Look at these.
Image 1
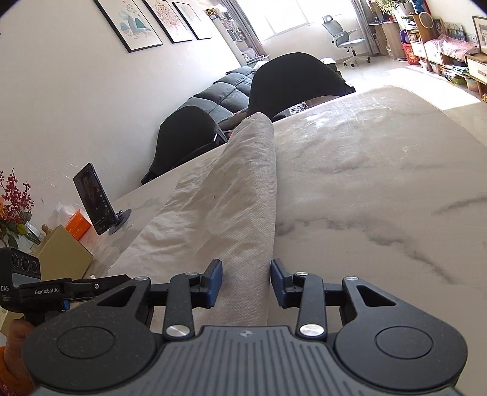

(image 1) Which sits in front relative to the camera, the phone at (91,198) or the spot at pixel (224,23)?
Looks like the phone at (91,198).

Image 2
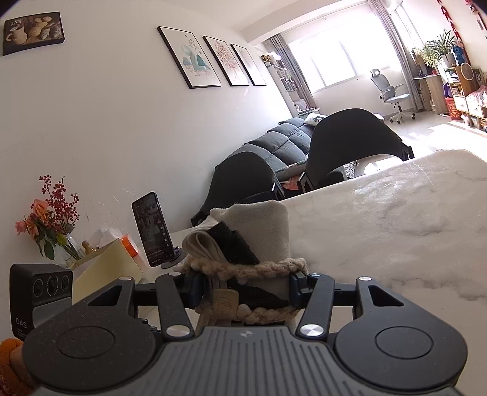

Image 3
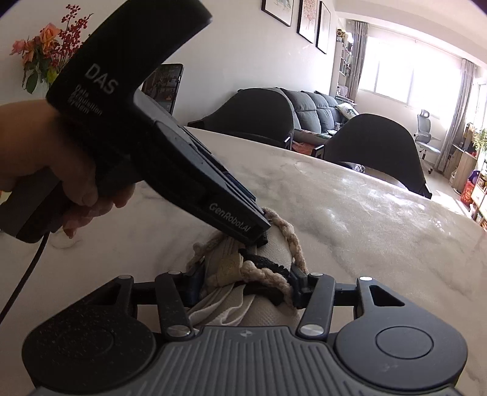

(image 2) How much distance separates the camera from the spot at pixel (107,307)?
The camera is 6 cm from the spot at pixel (107,307).

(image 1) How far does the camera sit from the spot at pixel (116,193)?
It's 105 cm away.

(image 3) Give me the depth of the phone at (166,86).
Estimated at 35 cm.

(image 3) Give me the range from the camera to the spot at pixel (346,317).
Somewhere near 15 cm.

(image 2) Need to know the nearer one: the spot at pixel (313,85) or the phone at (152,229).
That's the phone at (152,229).

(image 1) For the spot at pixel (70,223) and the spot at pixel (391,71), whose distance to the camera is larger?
I think the spot at pixel (391,71).

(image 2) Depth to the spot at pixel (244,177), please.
It's 130 cm away.

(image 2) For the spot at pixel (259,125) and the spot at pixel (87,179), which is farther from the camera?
Probably the spot at pixel (259,125).

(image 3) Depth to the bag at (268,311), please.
Maybe 10 cm.

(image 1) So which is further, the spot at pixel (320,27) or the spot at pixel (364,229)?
The spot at pixel (320,27) is further.

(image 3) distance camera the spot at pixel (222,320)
About 9 cm.

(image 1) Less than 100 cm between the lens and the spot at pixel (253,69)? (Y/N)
N

